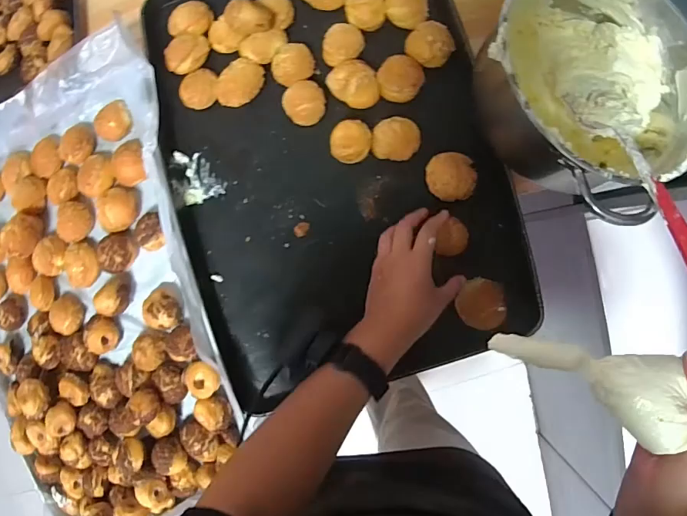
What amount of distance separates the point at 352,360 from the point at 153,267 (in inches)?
12.59

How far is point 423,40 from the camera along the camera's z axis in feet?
1.798

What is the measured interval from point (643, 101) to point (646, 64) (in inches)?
1.78

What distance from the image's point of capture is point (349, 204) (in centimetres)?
59.3

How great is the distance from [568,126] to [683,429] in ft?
1.234

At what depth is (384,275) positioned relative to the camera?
19.50 inches

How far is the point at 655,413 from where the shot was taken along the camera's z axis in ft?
0.756

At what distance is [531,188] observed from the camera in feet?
1.899

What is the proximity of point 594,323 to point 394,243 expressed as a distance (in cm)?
46.9

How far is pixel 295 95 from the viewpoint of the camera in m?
0.559

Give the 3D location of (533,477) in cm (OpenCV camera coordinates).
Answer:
(111.1, 129.0, 242.8)

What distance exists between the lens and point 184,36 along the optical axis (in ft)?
1.847

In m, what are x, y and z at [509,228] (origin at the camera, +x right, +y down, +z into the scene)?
(0.205, -0.040, 0.567)

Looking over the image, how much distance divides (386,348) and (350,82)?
315 millimetres

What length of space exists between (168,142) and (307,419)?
0.428 metres

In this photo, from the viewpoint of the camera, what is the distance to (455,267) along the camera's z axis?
616 mm

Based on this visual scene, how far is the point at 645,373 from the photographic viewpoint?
0.240m

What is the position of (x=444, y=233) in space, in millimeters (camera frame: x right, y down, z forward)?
(119, -30, 555)
